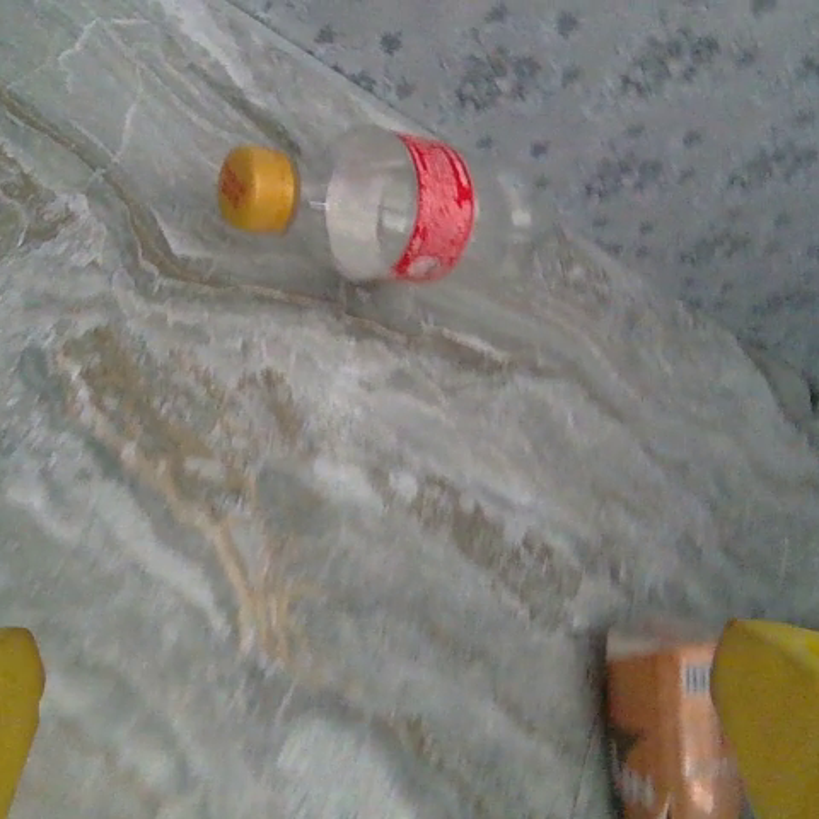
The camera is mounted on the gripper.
tip-to-red-labelled bottle at [391, 207] offset (inches): 0.3 right, 1.2 up, 7.8 forward
